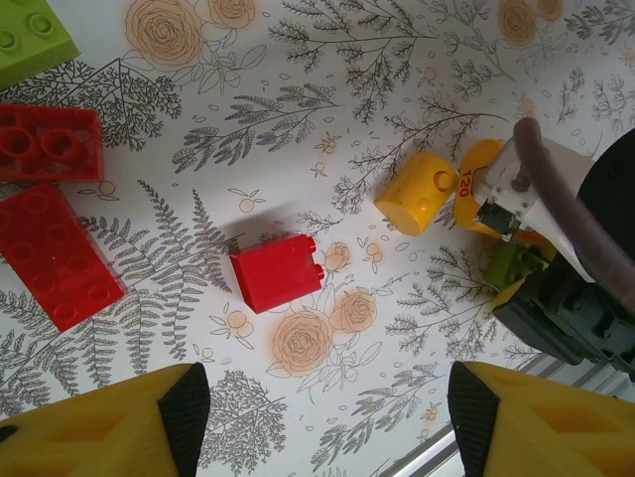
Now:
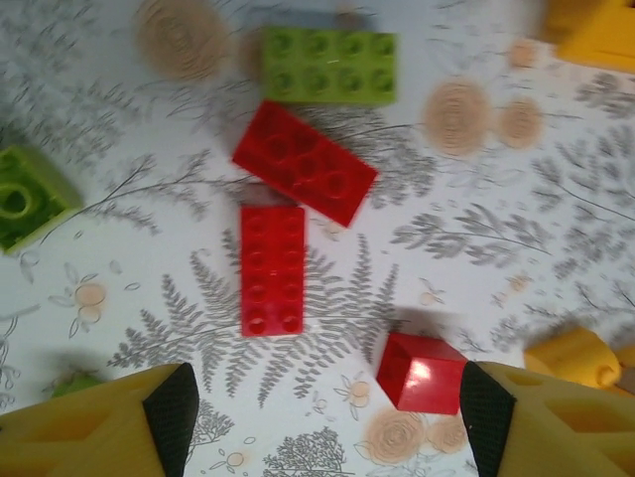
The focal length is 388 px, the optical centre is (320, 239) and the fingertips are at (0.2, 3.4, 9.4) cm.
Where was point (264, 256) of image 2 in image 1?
[25, 245]
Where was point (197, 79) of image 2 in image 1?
out of view
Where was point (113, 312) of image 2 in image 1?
out of view
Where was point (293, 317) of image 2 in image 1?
[97, 286]
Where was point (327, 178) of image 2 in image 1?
[45, 142]
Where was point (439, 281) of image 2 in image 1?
[248, 183]
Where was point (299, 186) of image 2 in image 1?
[22, 164]
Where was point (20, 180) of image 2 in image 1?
out of view
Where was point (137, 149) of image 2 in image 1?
out of view
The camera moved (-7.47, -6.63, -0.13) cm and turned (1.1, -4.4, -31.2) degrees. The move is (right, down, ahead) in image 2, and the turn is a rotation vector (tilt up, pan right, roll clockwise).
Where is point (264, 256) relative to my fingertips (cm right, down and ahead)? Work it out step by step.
In image 1: (25, 245)
Lens distortion: small
Without the rotation = (25, 245) rotated by (-1.1, 4.4, 31.2) degrees = (104, 114)
Disparity in x = 104 - 264 = -160 px
Pixels from centre = 104 - 320 = -216 px
Depth = (focal length · move right - pixels from centre · move ahead) / disparity = (388 · (-7.47) - (-216) · (-0.13)) / (-160) = (-2898.36 - 28.08) / (-160) = -2926.44 / (-160) = 18.3 cm
Right of the camera = (x - centre x) · depth / focal length = (264 - 320) · 18.3 / 388 = -2.6 cm
Down from the camera = (y - centre y) · depth / focal length = (256 - 239) · 18.3 / 388 = 0.8 cm
Offset = (right, down, depth) - fingertips = (-2.6, 0.8, 18.3) - (0.2, 3.4, 9.4) = (-2.8, -2.6, 8.9) cm
Would the fingertips close on that exact spot? no
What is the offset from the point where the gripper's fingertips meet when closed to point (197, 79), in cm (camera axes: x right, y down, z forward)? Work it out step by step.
In image 1: out of view, so can't triangulate
Estimated depth ≈ 18.1 cm
Right of the camera = (x - centre x) · depth / focal length = (197 - 320) · 18.1 / 388 = -5.7 cm
Down from the camera = (y - centre y) · depth / focal length = (79 - 239) · 18.1 / 388 = -7.5 cm
Offset = (right, down, depth) - fingertips = (-5.7, -7.5, 18.1) - (0.2, 3.4, 9.4) = (-5.9, -10.9, 8.7) cm
Would the fingertips close on that exact spot? no
